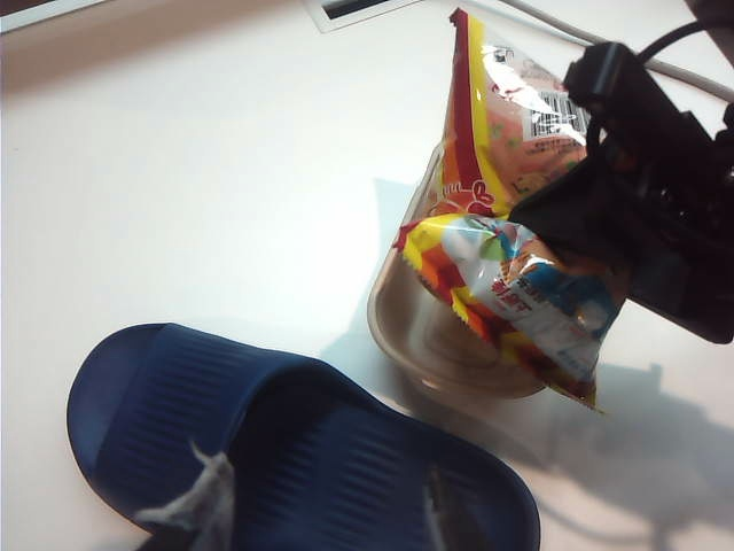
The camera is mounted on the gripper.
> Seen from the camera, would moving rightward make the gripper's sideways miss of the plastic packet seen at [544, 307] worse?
No
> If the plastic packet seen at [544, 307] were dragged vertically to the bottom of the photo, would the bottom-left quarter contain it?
No
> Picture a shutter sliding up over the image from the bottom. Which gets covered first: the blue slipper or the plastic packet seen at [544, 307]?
The blue slipper
